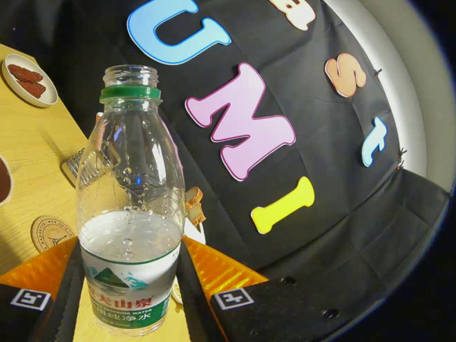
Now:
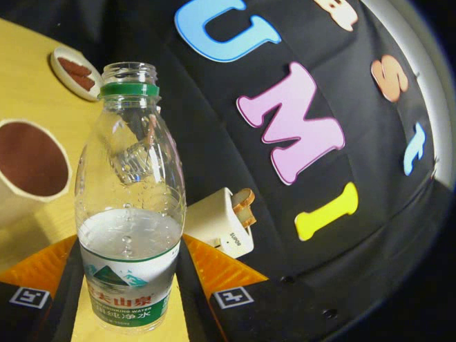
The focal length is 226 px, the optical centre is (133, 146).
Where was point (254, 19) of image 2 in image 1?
[206, 21]
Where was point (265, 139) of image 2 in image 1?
[214, 138]
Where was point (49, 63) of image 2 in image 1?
[0, 71]
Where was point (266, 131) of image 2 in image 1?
[215, 130]
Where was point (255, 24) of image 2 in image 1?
[206, 26]
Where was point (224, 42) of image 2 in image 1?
[174, 45]
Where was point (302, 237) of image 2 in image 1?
[261, 231]
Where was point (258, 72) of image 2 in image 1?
[207, 73]
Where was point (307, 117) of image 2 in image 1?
[255, 115]
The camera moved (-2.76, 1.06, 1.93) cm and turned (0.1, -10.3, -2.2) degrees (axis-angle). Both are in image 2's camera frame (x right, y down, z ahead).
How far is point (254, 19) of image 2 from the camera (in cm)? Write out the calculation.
In image 1: (206, 21)
Lens distortion: too large to triangulate
Estimated depth ≈ 55.4 cm
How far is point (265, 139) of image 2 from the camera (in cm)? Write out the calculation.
In image 1: (214, 138)
Lens distortion: too large to triangulate
Estimated depth ≈ 59.8 cm
